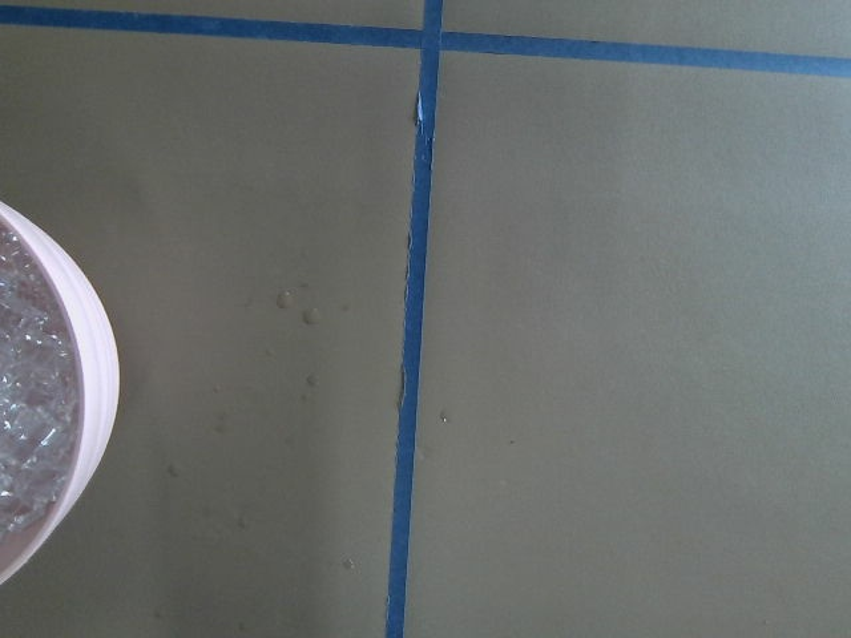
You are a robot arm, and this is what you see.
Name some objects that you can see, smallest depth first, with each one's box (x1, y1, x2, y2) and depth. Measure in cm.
pink plastic bowl: [0, 202, 120, 584], 26.8 cm
clear bubble wrap: [0, 223, 80, 540], 30.2 cm

